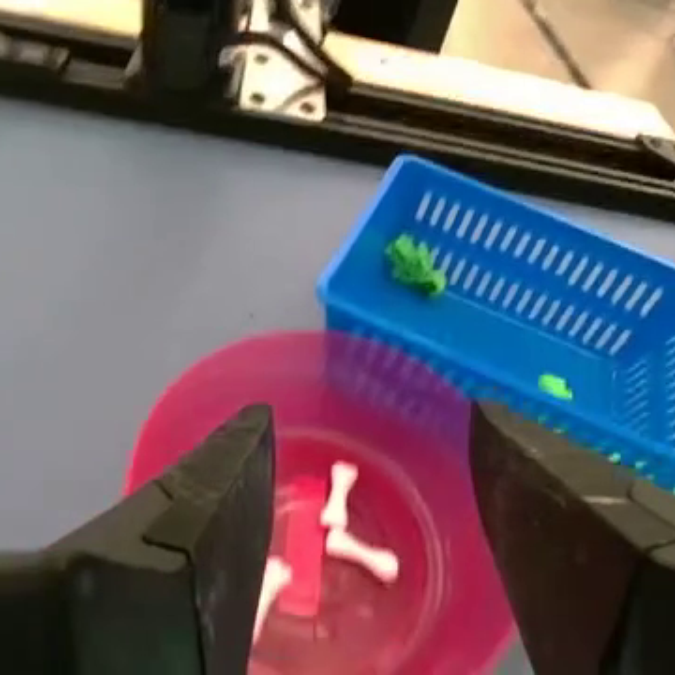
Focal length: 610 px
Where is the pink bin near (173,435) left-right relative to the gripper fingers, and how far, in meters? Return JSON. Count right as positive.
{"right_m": -0.054}
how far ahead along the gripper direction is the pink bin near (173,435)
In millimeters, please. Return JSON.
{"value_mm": 70}
